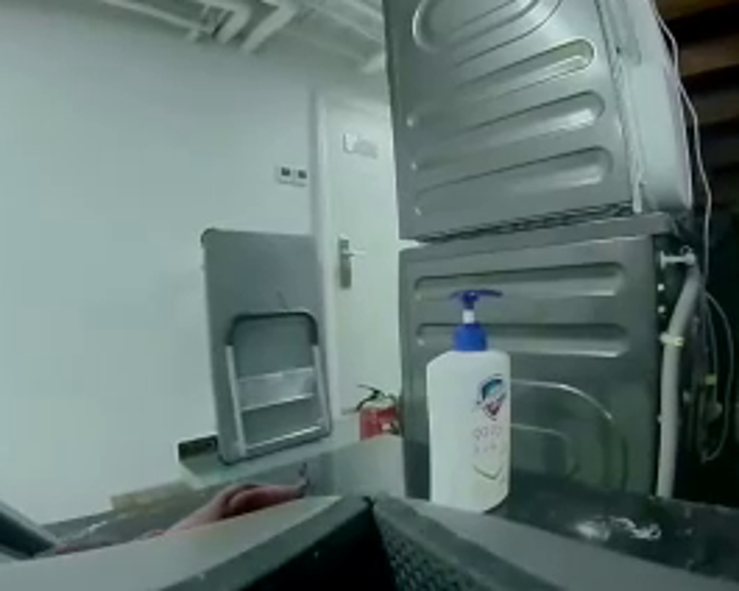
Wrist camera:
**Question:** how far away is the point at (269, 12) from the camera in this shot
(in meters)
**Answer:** 2.007 m.

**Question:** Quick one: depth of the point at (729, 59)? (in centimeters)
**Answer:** 125.9 cm.

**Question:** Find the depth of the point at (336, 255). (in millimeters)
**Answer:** 2642 mm.

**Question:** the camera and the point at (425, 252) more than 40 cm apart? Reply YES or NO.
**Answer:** YES.

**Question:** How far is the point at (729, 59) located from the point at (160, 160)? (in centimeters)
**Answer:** 259.0 cm.

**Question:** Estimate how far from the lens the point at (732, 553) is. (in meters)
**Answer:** 0.227 m.

